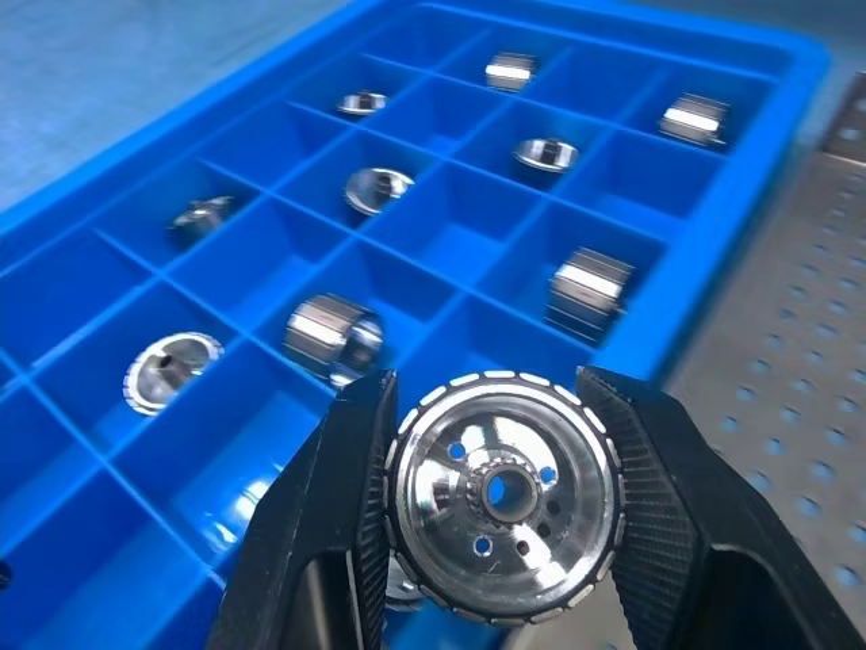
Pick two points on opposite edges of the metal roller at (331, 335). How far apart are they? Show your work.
Real span ≈ 3.7 cm
Opposite edges: (294, 313), (375, 362)
Span in pixels = sqrt((375 - 294)^2 + (362 - 313)^2) = 95 px
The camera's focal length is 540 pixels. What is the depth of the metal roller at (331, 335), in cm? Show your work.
Depth = focal length * real span / span in pixels = 540 * 3.7 / 95 = 21.0 cm
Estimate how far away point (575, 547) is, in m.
0.079
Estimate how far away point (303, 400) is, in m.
0.202
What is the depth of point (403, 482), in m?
0.084
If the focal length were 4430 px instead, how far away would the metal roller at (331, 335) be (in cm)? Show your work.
Depth = focal length * real span / span in pixels = 4430 * 3.7 / 95 = 172.5 cm
